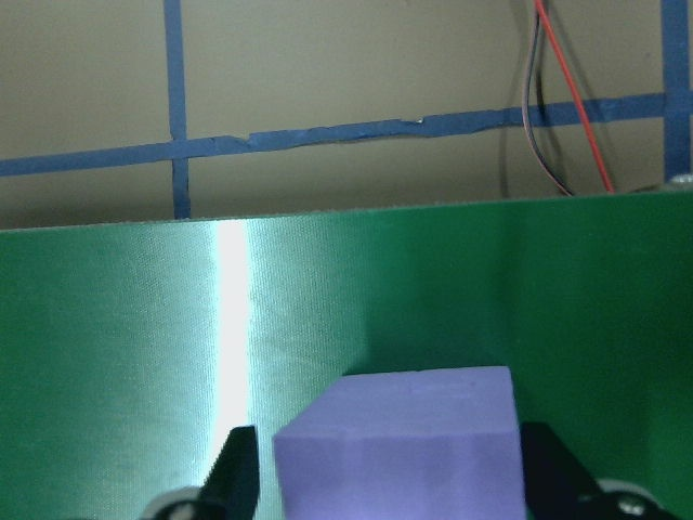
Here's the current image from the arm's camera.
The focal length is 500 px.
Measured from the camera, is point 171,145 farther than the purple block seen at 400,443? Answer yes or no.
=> Yes
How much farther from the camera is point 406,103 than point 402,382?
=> About 79 mm
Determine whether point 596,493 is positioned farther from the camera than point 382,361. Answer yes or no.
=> No
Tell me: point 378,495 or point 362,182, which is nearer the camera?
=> Point 378,495
